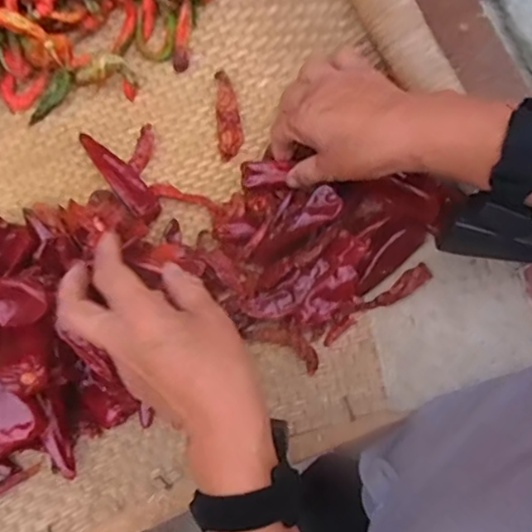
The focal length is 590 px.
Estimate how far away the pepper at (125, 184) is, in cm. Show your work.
Edges: (82, 133), (155, 218)
Real size ≈ 9.9 cm
Size in pixels = √((155 − 82)² + (218 − 133)²) = 112 px
Distance = focal length × real size ÷ size in pixels = 590 × 9.9 ÷ 112 = 52.2 cm
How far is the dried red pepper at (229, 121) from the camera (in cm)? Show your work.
Edges: (221, 69), (233, 158)
Real size ≈ 8.1 cm
Size in pixels = √((233 − 221)² + (158 − 69)²) = 90 px
Distance = focal length × real size ÷ size in pixels = 590 × 8.1 ÷ 90 = 53.1 cm
